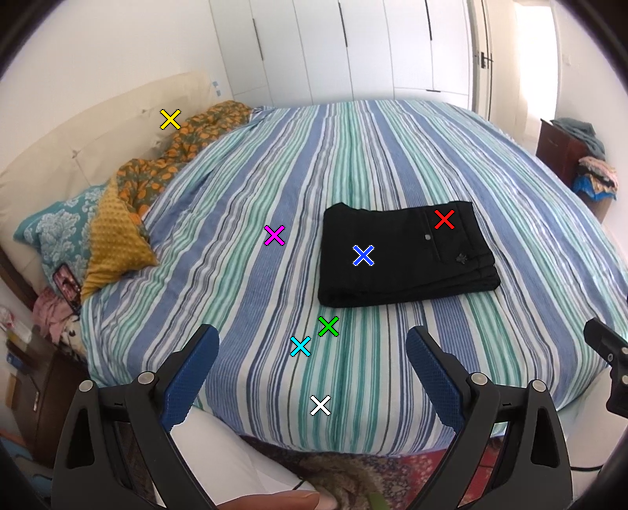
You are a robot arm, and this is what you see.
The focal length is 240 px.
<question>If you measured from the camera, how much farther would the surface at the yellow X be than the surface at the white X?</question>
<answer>by 0.695 metres</answer>
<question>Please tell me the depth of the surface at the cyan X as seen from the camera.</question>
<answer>It's roughly 0.320 metres from the lens.</answer>
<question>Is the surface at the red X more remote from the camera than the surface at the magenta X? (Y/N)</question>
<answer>N</answer>
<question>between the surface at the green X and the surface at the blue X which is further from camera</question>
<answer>The surface at the blue X is deeper.</answer>
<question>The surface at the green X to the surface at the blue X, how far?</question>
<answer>Straight line: 0.135 metres.</answer>
